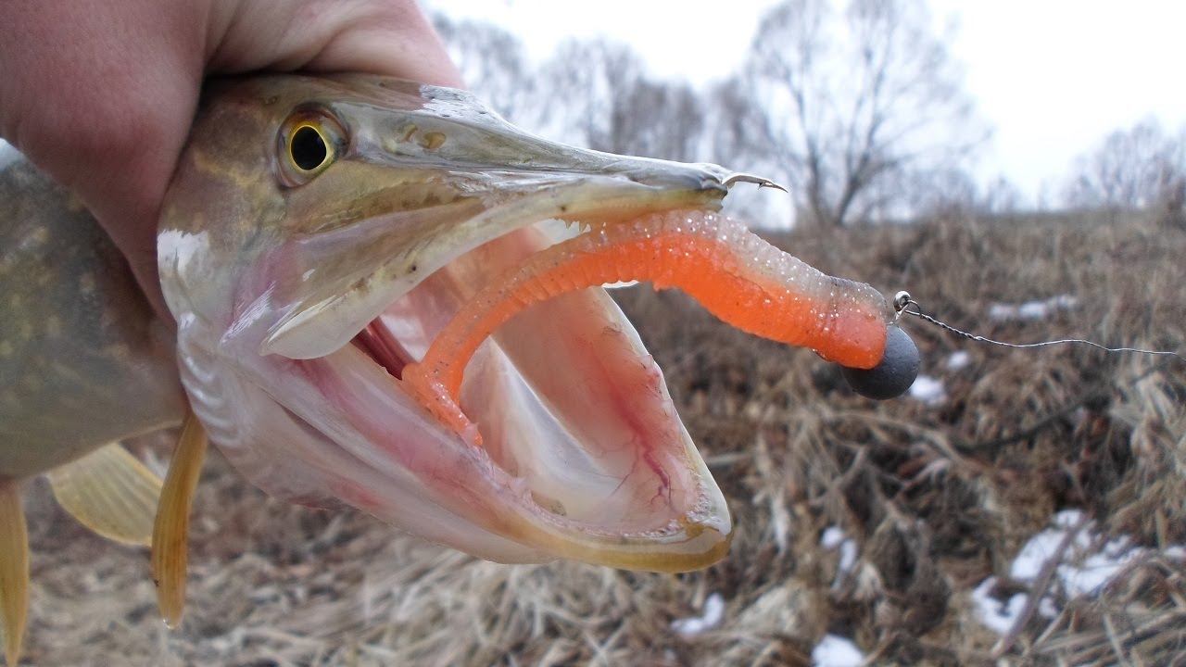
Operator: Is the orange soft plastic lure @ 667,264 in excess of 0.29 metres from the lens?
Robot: No
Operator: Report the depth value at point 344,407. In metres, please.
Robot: Point 344,407 appears at a camera distance of 0.159 metres.
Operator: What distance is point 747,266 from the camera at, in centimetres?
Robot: The range from the camera to point 747,266 is 14.5 centimetres.
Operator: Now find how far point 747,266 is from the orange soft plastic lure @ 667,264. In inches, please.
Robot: The orange soft plastic lure @ 667,264 and point 747,266 sit about 0.5 inches from each other.
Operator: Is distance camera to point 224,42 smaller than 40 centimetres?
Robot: Yes
